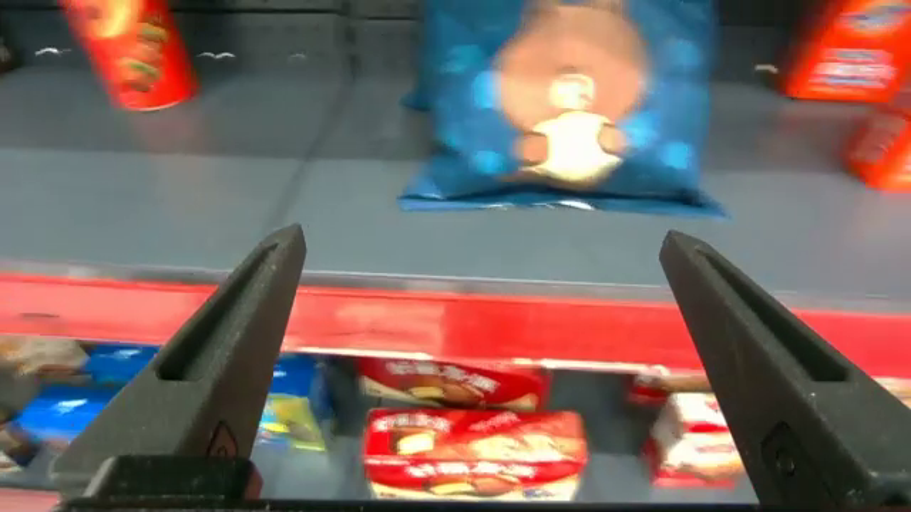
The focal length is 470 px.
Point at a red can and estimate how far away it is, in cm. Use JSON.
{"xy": [124, 29], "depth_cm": 38.0}
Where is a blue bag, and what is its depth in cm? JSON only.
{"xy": [561, 87], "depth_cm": 26.6}
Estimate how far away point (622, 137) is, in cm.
27.7
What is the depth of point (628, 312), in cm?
25.8
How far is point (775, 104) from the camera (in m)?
0.425
